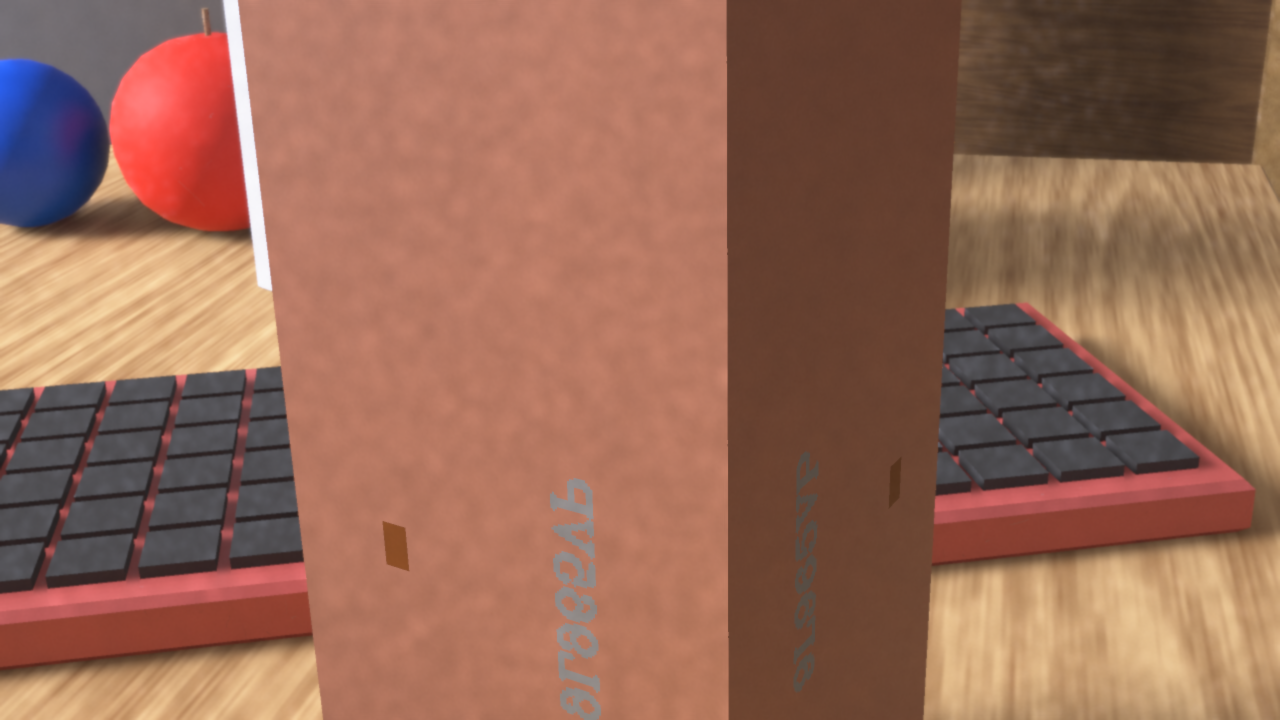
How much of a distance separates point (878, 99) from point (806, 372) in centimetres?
3.5

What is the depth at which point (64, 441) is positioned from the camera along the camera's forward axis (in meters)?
0.391

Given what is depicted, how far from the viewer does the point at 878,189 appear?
7.78 inches

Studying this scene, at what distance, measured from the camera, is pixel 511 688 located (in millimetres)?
206

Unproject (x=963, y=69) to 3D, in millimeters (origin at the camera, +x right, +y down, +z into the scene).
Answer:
(607, -545, 2897)

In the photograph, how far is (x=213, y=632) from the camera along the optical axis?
0.328m

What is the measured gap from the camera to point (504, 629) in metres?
0.202

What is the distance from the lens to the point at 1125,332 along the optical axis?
491 millimetres

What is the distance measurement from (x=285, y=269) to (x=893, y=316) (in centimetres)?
8.1

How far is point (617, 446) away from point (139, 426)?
0.251 meters

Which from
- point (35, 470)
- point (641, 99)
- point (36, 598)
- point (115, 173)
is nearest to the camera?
point (641, 99)

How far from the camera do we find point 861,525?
21.4 centimetres

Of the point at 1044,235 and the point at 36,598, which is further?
the point at 1044,235

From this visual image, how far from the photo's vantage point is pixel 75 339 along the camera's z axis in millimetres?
507

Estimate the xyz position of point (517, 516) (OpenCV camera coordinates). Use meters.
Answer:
(-0.015, 0.020, 0.194)

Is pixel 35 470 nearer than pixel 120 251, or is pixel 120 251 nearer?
pixel 35 470

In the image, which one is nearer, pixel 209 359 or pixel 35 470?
pixel 35 470

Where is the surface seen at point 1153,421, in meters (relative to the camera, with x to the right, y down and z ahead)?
(0.129, 0.015, 0.386)

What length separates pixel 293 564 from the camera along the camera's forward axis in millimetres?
335

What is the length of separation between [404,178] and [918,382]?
82 mm

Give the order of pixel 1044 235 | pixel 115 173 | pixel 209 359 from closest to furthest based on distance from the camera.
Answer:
pixel 209 359, pixel 1044 235, pixel 115 173

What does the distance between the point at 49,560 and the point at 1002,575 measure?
8.37 inches

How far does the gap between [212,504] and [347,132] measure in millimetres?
190
